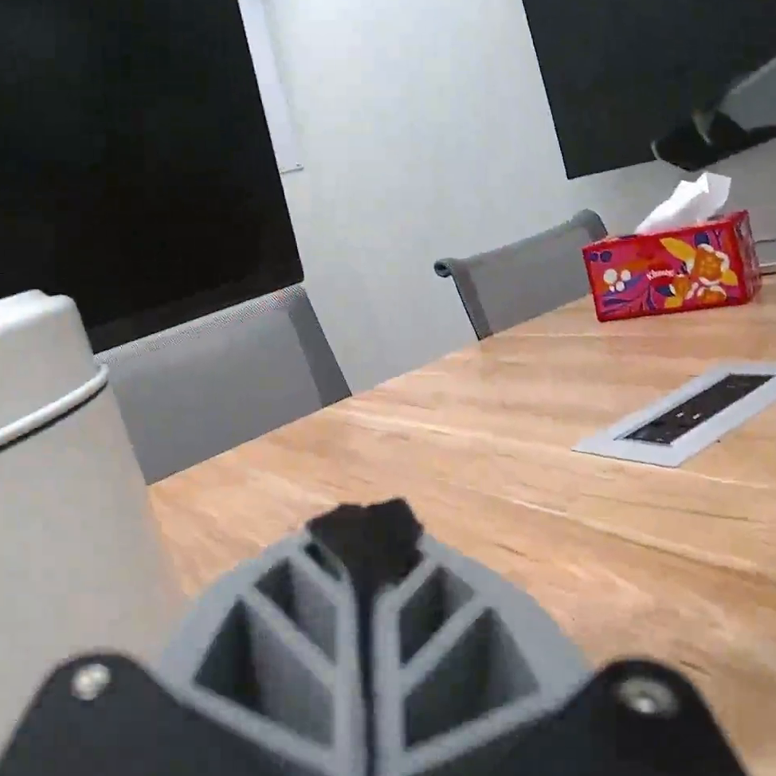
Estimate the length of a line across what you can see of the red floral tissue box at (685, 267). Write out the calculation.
Actual span ≈ 24.2 cm
Edge pixels: (589, 288), (756, 253)
Span in pixels = sqrt((756 - 589)^2 + (288 - 253)^2) = 171 px
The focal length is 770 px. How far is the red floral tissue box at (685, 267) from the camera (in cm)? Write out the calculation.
Distance = focal length * actual span / span in pixels = 770 * 24.2 / 171 = 109.0 cm
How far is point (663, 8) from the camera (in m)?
1.430
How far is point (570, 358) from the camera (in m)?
1.036
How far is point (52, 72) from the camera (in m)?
0.423
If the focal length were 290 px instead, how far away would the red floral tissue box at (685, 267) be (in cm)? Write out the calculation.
Distance = focal length * actual span / span in pixels = 290 * 24.2 / 171 = 41.0 cm
